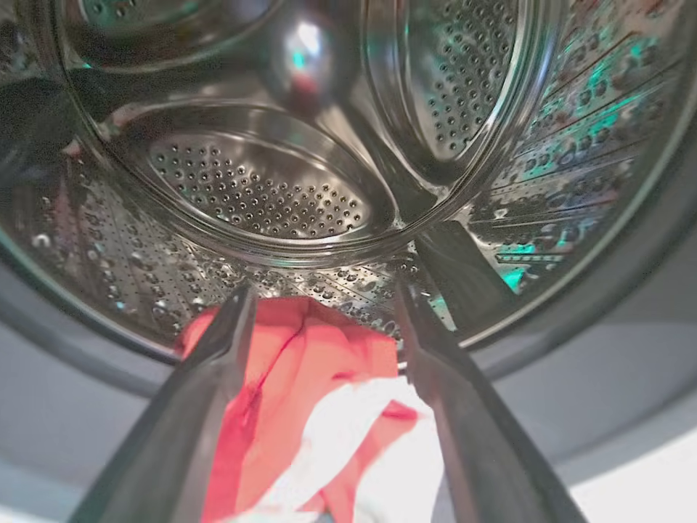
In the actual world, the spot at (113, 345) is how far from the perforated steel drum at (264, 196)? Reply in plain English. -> The straight-line distance between the spot at (113, 345) and the perforated steel drum at (264, 196) is 31.8 centimeters.
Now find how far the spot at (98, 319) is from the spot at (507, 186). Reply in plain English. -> A straight line from the spot at (507, 186) to the spot at (98, 319) would be 41.3 centimeters long.
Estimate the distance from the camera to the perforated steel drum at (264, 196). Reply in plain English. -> As far as I can tell, the perforated steel drum at (264, 196) is 46.5 centimeters from the camera.
